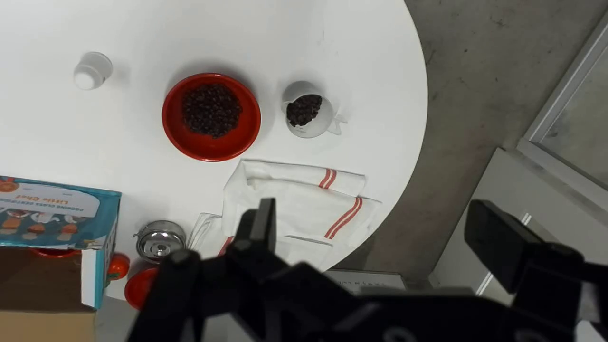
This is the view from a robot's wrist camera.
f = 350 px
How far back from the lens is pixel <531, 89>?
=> 1382 mm.
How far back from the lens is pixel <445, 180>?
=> 1556 mm.
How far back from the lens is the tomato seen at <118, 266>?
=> 743 mm.
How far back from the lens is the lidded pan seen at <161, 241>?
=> 733 mm.
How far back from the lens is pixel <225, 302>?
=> 113 mm.
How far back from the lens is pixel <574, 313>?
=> 83 mm.
